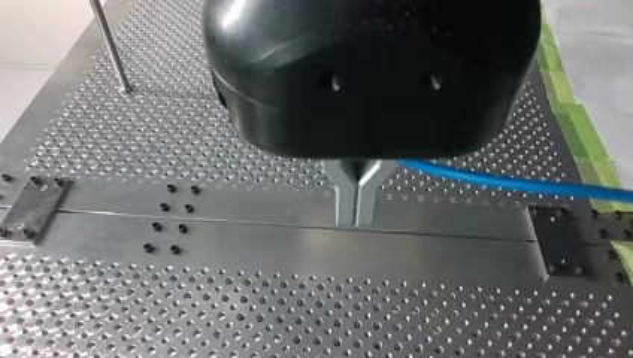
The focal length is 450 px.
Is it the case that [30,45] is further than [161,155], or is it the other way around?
[30,45]

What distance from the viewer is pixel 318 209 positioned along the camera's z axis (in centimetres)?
56.0

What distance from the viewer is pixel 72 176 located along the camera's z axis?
58.6 cm

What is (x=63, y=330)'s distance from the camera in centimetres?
45.3

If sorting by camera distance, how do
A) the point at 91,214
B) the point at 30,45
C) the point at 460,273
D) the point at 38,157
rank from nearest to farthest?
the point at 460,273 < the point at 91,214 < the point at 38,157 < the point at 30,45

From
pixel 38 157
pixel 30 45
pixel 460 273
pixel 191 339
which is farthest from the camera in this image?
pixel 30 45

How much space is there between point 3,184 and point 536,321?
649mm

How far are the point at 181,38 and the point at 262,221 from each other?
0.437 m

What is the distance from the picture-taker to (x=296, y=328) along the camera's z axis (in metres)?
0.460

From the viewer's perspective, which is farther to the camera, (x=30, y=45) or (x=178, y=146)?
(x=30, y=45)

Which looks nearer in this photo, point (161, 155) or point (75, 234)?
point (75, 234)

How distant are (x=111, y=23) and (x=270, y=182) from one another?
49.7 cm

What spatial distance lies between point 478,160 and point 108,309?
489mm

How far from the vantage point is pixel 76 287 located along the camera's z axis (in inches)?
19.13

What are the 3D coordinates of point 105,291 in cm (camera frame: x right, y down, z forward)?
(-22.9, 10.4, 48.2)

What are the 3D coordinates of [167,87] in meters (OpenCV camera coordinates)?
(-0.240, -0.166, 0.711)

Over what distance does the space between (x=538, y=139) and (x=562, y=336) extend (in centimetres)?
29.9

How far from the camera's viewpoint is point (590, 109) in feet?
2.292

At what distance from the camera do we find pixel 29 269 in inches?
19.70

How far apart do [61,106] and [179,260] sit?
347 millimetres

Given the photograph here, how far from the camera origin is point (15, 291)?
477mm

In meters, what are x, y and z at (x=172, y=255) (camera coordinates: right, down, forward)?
(-0.169, 0.071, 0.513)

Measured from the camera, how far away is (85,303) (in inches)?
18.62
